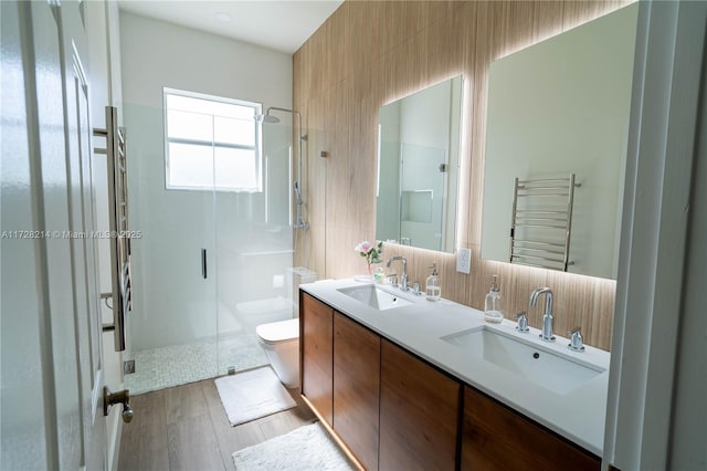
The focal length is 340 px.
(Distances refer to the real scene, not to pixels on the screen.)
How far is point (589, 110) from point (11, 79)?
157cm

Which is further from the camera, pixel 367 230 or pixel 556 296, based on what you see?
pixel 367 230

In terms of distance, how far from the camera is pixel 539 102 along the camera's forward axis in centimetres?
143

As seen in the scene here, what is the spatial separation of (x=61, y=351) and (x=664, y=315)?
2.64 ft

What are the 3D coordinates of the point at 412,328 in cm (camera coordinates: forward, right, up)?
(145, 25, -40)

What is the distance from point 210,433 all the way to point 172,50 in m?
3.17

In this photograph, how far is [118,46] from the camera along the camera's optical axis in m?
2.74

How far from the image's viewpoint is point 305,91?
3.40 metres

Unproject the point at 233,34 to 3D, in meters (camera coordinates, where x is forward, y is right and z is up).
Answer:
(3.22, -1.15, 1.92)

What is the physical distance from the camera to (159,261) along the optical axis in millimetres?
3002

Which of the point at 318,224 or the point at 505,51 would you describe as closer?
the point at 505,51

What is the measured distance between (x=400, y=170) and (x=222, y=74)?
2221mm

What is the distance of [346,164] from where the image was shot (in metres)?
2.77

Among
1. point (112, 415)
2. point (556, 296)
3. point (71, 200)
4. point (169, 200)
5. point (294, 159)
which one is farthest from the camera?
point (294, 159)

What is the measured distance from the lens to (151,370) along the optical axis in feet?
9.29

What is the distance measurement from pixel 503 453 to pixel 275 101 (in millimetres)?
3560

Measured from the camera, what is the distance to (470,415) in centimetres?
105

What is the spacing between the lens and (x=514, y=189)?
1.53 metres

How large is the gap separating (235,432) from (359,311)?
1228 mm

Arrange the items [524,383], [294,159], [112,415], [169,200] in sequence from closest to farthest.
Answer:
[524,383] < [112,415] < [169,200] < [294,159]

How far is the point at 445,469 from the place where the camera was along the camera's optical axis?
1.14 meters

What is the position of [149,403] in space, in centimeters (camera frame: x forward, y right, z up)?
(244, -148, -122)

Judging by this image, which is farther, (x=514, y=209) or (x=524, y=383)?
(x=514, y=209)
